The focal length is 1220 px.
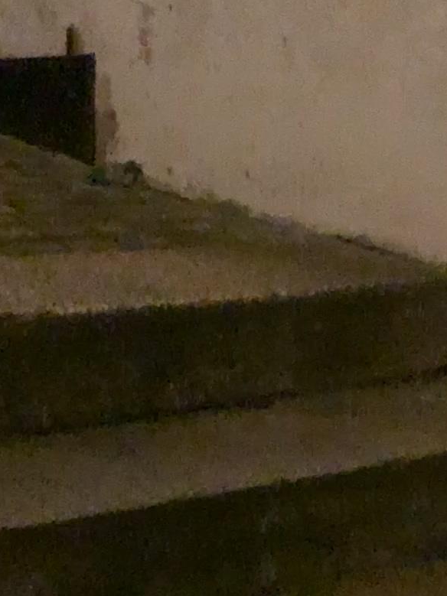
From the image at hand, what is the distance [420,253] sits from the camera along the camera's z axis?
6.72 ft

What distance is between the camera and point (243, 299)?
176cm

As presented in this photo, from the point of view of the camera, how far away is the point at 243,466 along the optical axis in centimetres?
152

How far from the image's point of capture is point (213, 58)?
2.50 m

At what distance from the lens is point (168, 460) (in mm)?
1537

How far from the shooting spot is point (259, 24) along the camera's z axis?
2370mm

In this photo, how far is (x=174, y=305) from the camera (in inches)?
67.1
